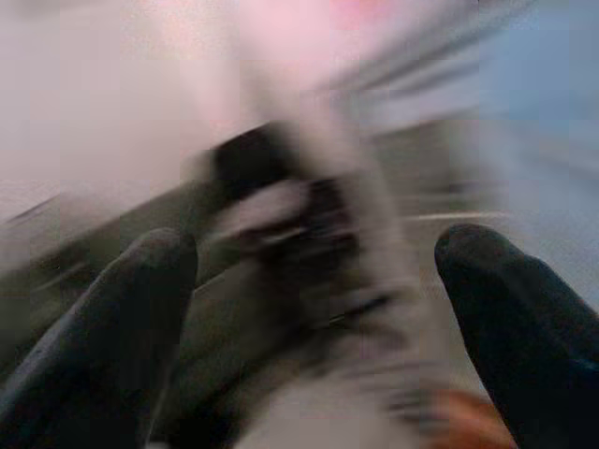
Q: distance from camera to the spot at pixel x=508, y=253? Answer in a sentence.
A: I'd say 8 centimeters.
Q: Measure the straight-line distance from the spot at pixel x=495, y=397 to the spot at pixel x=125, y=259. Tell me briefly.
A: 8 centimeters or so.
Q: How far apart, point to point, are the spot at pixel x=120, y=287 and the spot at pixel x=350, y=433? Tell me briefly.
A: Roughly 92 centimeters in a straight line.
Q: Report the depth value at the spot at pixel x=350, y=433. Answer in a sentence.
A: It's 85 centimeters away.
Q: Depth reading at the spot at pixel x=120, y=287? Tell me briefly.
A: 7 centimeters from the camera.
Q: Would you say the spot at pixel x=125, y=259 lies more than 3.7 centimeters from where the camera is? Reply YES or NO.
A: YES.
